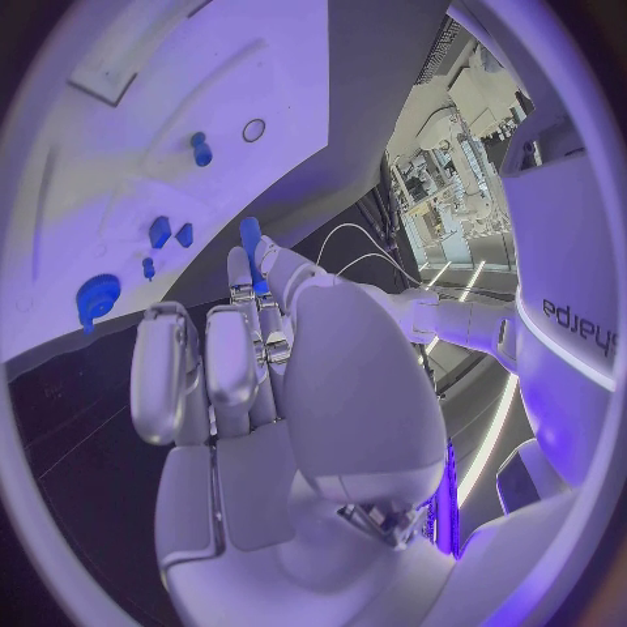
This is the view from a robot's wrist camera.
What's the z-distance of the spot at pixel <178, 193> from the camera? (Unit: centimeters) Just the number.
13.0

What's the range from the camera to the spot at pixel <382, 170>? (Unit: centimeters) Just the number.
52.0

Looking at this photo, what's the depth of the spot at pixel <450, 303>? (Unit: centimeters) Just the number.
34.5

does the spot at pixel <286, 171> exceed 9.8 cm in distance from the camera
yes

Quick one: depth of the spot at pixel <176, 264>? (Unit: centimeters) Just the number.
24.0

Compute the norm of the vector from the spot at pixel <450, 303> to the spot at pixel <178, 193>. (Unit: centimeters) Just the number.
52.2

